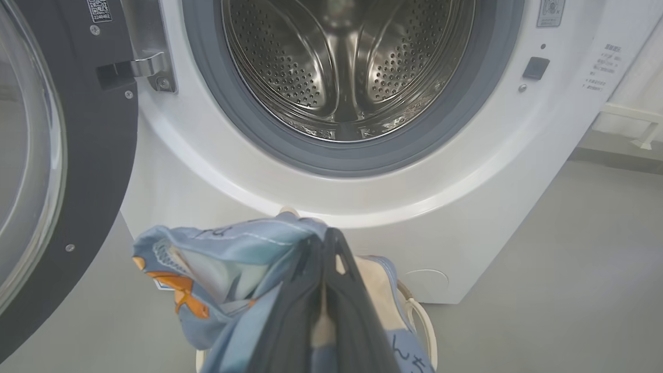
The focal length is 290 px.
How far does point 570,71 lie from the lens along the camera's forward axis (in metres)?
0.29

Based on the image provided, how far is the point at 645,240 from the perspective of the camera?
0.82 m

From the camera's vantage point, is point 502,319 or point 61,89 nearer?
point 61,89

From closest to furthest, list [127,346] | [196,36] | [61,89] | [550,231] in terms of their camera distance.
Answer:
[61,89] → [196,36] → [127,346] → [550,231]

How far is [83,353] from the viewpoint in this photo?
0.42 meters

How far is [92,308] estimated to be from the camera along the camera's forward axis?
48.0 cm

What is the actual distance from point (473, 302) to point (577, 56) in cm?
48.5

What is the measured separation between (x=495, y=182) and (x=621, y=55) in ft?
0.59

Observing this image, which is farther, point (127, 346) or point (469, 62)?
point (127, 346)

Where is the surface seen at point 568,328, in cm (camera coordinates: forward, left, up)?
(57.1, -47.9, -28.8)

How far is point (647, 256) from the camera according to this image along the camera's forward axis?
76.4 centimetres

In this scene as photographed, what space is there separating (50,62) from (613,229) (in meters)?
1.24

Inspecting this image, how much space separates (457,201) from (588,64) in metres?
0.20

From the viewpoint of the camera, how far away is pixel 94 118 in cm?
22.8

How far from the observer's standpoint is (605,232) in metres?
0.82

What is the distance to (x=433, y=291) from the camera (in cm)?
53.8

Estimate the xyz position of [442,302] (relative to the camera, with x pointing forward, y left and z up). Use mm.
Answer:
(565, -216, -226)

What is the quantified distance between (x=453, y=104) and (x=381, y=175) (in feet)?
0.40

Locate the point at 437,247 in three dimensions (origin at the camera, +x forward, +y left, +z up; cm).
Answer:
(45.7, -16.7, -9.6)

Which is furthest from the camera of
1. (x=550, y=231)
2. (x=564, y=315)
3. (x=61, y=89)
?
(x=550, y=231)

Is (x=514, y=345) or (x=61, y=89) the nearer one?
(x=61, y=89)

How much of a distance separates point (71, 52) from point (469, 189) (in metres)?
0.43

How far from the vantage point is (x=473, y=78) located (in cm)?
31.2
